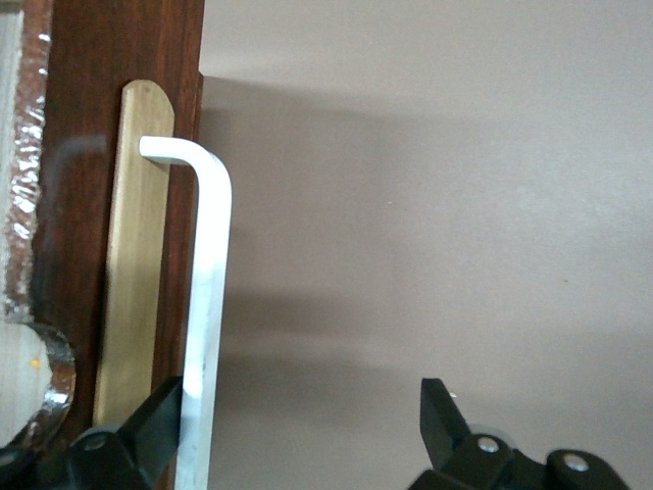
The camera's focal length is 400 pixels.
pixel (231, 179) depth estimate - 0.300 meters
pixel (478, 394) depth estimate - 0.266 meters
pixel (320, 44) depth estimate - 0.290 meters
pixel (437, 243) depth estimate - 0.273 meters
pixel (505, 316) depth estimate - 0.264 meters
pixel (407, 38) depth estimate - 0.279 meters
